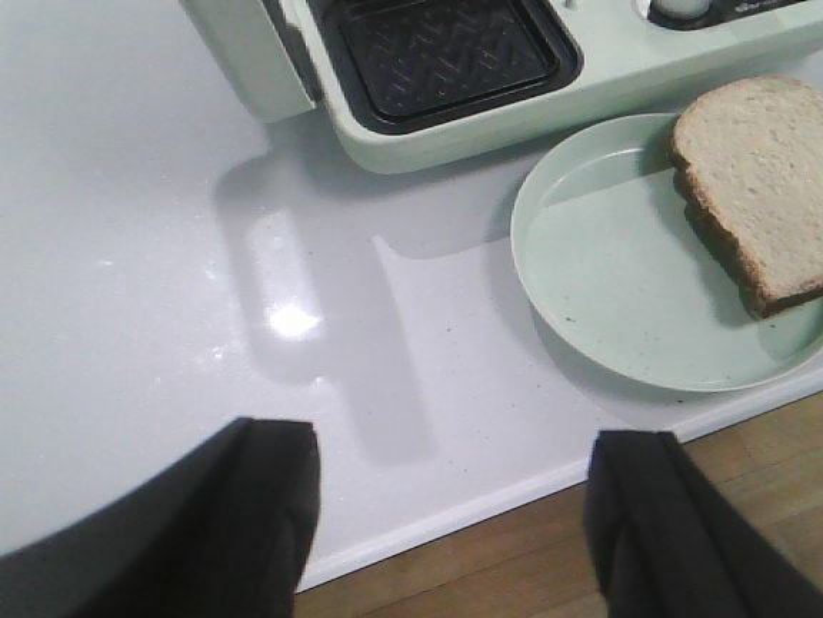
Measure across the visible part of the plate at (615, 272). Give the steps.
Actual size ≈ 18.0 cm
Edges: (544, 155), (779, 379)
Size in pixels = √((779 − 544)² + (379 − 155)²) = 325 px
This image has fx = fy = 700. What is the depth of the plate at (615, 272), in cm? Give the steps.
Distance from the camera = focal length × actual size ÷ size in pixels = 700 × 18.0 ÷ 325 = 38.8 cm
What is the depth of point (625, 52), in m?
0.410
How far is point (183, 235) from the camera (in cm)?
42.7
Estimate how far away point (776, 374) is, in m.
0.356
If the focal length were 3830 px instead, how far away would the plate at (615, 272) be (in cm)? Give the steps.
Distance from the camera = focal length × actual size ÷ size in pixels = 3830 × 18.0 ÷ 325 = 212.1 cm
